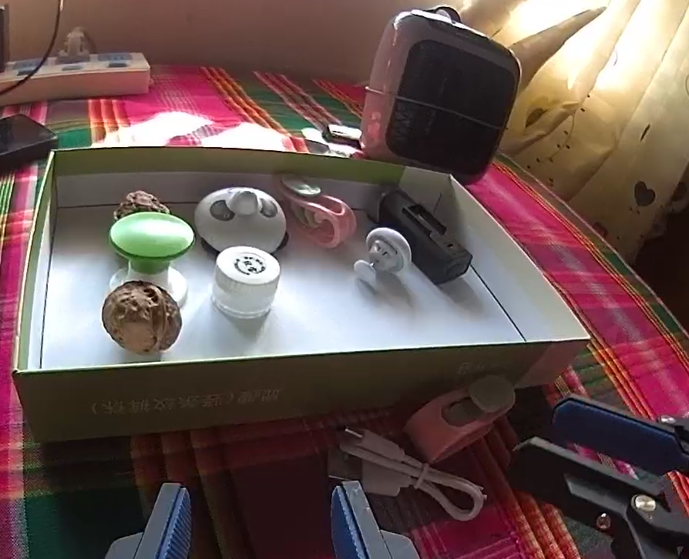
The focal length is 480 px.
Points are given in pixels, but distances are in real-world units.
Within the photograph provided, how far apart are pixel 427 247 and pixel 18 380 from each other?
0.21 meters

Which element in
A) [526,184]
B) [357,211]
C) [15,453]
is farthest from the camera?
[526,184]

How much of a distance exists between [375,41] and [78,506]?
0.64 m

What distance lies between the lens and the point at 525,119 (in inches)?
27.29

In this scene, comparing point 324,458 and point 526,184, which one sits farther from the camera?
point 526,184

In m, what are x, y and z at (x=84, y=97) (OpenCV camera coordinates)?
(-0.218, -0.175, 0.357)

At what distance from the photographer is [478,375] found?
0.19 metres

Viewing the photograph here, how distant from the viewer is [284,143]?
0.36 m

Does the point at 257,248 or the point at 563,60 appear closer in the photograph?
the point at 257,248

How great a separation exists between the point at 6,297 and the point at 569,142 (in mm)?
846

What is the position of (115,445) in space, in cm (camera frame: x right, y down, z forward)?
(-7.3, 5.2, 13.2)

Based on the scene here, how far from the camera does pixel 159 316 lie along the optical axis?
0.494 ft

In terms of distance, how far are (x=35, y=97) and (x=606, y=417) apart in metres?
0.46

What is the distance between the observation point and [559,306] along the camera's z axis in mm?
231

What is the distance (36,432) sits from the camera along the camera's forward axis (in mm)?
117

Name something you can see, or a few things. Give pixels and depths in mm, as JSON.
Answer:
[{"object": "white hook", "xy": [383, 252], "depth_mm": 240}, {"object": "small heater", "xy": [441, 95], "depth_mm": 341}, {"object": "white jar", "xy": [246, 279], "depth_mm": 185}, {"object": "black block", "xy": [425, 235], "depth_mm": 265}, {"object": "shallow green-sided box", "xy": [260, 395], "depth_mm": 144}, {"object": "white round gadget", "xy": [240, 218], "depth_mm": 222}]

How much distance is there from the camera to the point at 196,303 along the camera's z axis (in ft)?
0.63

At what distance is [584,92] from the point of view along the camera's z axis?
623mm
